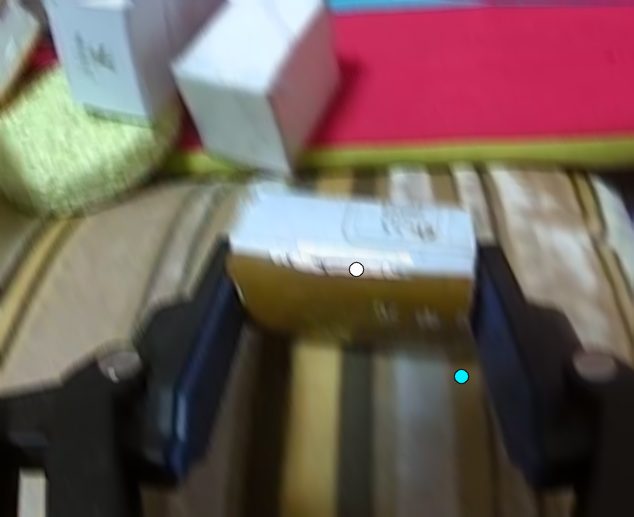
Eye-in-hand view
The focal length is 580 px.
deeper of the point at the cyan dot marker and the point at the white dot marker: The point at the cyan dot marker
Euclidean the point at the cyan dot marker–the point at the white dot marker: 4.2 cm
